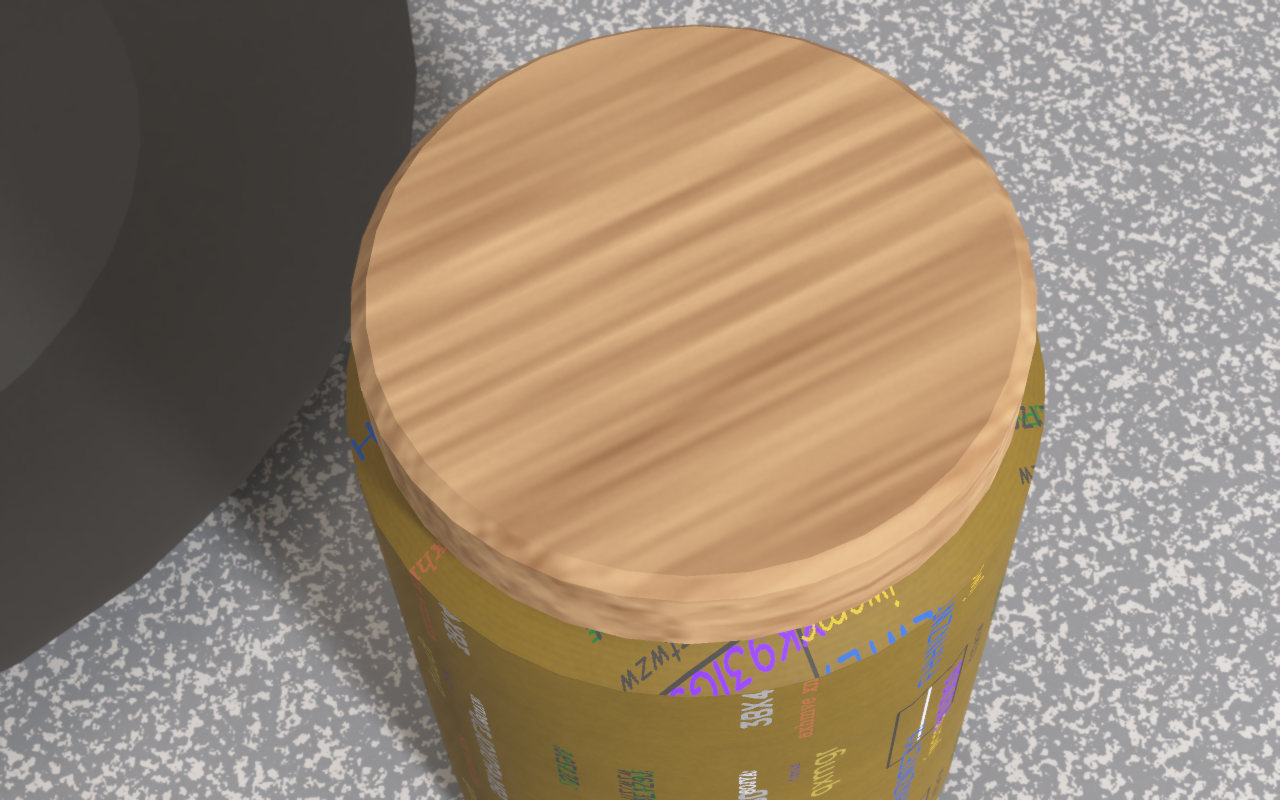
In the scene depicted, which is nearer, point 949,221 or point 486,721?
point 949,221

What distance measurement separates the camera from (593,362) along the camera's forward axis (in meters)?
0.226

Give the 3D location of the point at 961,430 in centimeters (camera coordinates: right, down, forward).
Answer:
(3.5, 0.3, 22.0)

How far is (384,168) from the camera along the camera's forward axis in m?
0.375

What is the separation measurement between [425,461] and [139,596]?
0.149 metres

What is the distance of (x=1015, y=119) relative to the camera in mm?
398

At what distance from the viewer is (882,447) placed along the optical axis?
21.9 centimetres

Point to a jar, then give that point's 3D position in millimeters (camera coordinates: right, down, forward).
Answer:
[696, 421], at (6, 2, 222)

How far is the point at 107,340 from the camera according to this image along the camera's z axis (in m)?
0.371

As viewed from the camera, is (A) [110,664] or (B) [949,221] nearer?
(B) [949,221]

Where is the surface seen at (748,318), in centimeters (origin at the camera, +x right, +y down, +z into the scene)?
(1.2, -0.9, 22.8)

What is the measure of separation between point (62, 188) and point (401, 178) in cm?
17.5

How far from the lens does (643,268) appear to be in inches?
9.14

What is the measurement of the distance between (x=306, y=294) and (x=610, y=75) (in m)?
0.131

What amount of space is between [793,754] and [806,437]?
0.047 meters

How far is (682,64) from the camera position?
0.247 metres

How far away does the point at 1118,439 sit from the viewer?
362 mm

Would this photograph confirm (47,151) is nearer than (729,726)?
No
